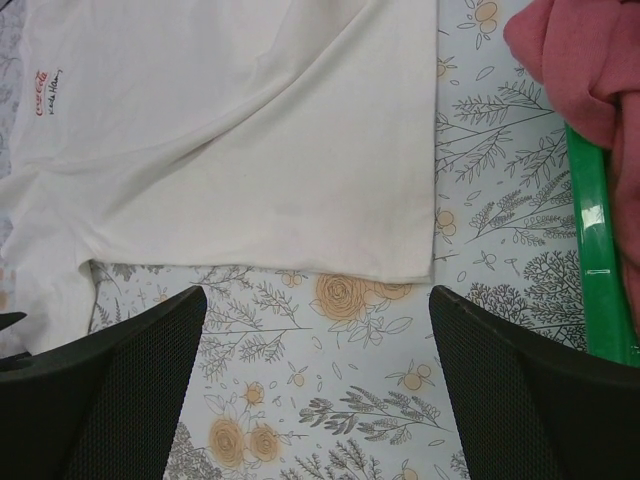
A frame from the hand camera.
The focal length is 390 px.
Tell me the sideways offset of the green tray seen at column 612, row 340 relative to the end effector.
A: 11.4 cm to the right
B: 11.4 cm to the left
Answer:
A: 11.4 cm to the right
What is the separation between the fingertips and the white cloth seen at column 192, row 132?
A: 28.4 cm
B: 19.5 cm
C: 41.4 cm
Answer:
A: 28.4 cm
